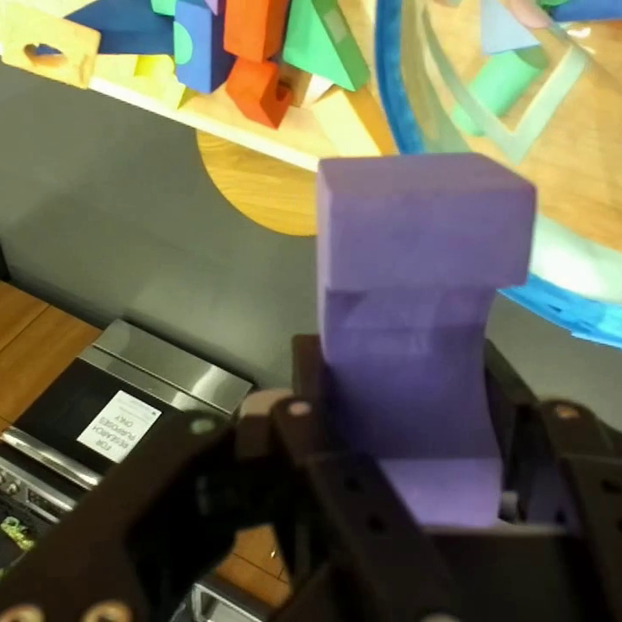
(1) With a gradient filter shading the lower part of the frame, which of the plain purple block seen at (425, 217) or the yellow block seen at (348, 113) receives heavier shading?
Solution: The plain purple block.
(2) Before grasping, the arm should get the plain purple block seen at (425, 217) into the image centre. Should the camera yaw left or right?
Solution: Right.
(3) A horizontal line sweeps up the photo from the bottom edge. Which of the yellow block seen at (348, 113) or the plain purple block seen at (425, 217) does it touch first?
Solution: The plain purple block.
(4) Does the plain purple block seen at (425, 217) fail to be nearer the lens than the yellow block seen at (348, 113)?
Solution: No.
